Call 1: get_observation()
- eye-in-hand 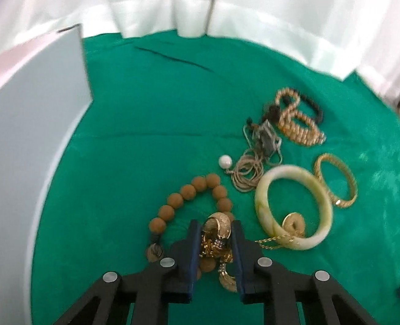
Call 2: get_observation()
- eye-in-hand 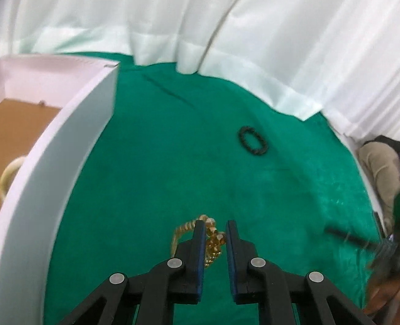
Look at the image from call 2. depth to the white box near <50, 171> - 139 mm
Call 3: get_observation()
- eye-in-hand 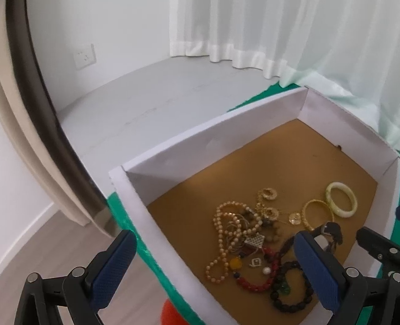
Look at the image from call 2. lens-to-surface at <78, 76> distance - 227 mm
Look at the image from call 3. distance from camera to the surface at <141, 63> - 766 mm
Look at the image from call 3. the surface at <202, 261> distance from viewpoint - 230 mm
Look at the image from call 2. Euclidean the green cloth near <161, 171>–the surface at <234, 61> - 414 mm
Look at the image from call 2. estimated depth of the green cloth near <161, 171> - 271 mm
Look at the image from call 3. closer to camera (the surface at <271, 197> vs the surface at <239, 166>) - the surface at <271, 197>
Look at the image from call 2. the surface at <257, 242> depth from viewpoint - 249 mm
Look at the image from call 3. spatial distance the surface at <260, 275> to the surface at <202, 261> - 83 mm
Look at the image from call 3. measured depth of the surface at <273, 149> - 375 mm
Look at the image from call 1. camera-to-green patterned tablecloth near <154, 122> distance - 185 mm
